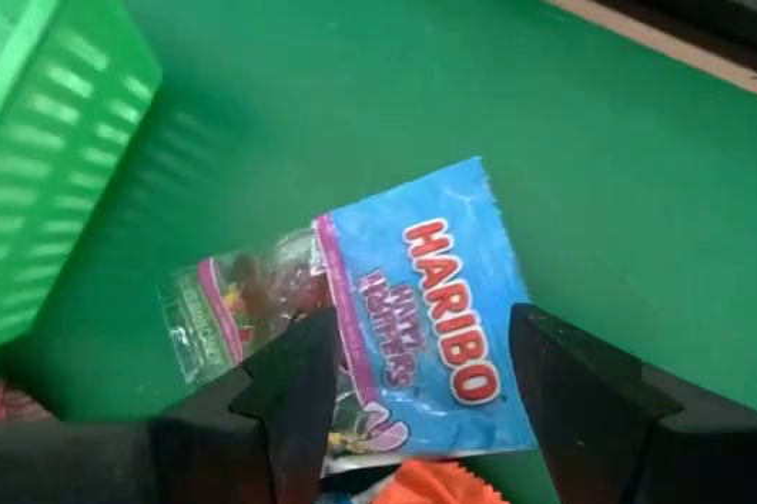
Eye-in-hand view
Left/right direction to push the orange candy wrapper at 431,486 to the green tray at 42,71: left.
Toward the orange candy wrapper at 431,486, the green tray at 42,71 must move in the image in this vertical direction: down.
